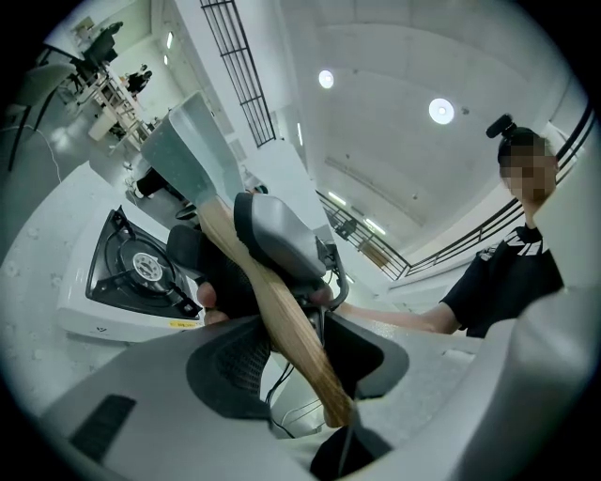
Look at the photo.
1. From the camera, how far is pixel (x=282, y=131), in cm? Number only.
590
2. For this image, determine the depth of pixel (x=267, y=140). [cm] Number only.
428
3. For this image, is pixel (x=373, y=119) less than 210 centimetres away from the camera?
No.
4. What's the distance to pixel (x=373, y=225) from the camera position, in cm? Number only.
675
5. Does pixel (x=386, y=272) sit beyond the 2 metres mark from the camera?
Yes.
